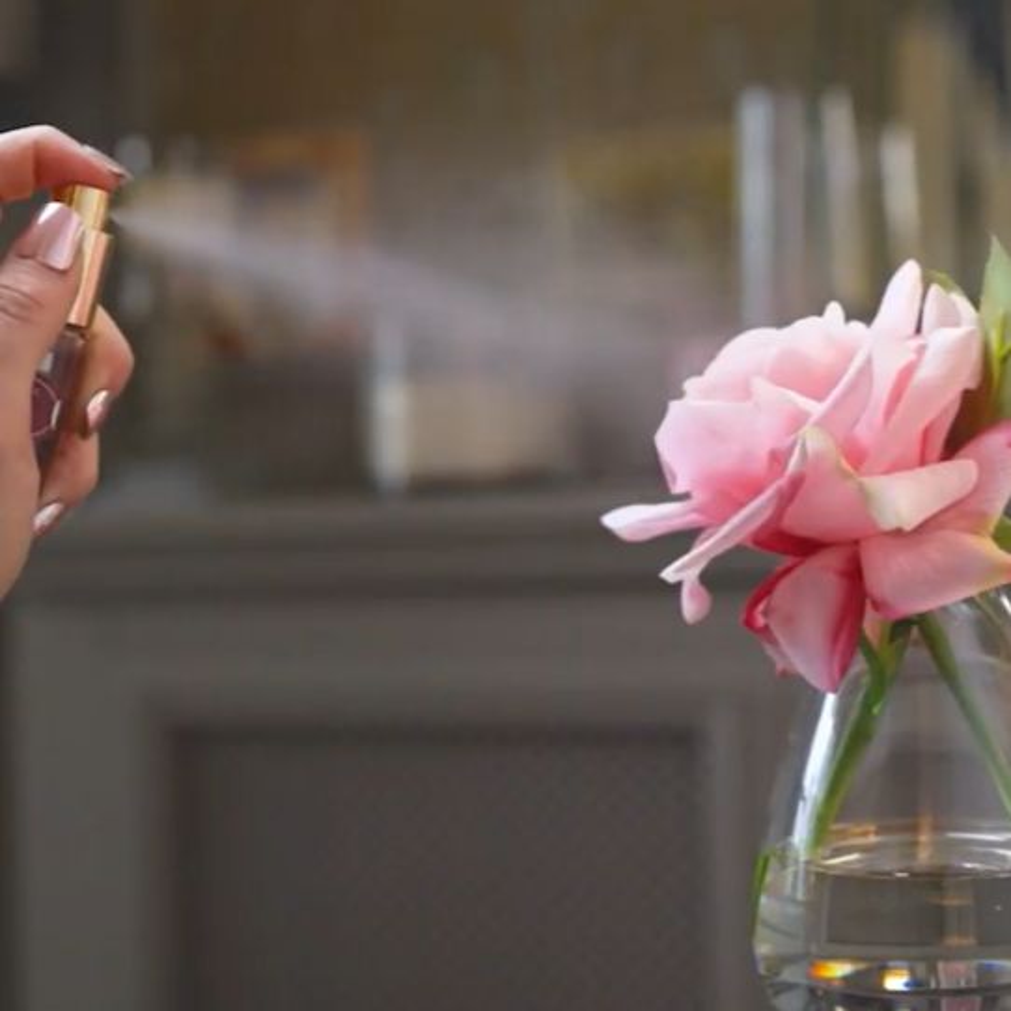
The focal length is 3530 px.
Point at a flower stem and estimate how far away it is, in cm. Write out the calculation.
Pixel: (857, 734)
Edge pixels: (808, 857), (900, 635)
Size in pixels = sqrt((900 - 808)^2 + (857 - 635)^2) = 240 px
Physical size: about 4.9 cm
Distance = focal length * physical size / size in pixels = 3530 * 4.9 / 240 = 72.1 cm
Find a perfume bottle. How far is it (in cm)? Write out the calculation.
Pixel: (77, 325)
Edge pixels: (43, 474), (99, 191)
Size in pixels = sqrt((99 - 43)^2 + (474 - 191)^2) = 288 px
Physical size: about 6.5 cm
Distance = focal length * physical size / size in pixels = 3530 * 6.5 / 288 = 79.7 cm
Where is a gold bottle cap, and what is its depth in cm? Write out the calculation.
Pixel: (88, 249)
Edge pixels: (86, 331), (88, 187)
Size in pixels = sqrt((88 - 86)^2 + (331 - 187)^2) = 144 px
Physical size: about 3.2 cm
Distance = focal length * physical size / size in pixels = 3530 * 3.2 / 144 = 78.4 cm
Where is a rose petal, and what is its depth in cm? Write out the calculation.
Pixel: (926, 398)
Edge pixels: (877, 472), (972, 329)
Size in pixels = sqrt((972 - 877)^2 + (472 - 329)^2) = 172 px
Physical size: about 3.4 cm
Distance = focal length * physical size / size in pixels = 3530 * 3.4 / 172 = 69.8 cm
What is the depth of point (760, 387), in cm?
71.0
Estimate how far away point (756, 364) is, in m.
0.726
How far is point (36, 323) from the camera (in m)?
0.770
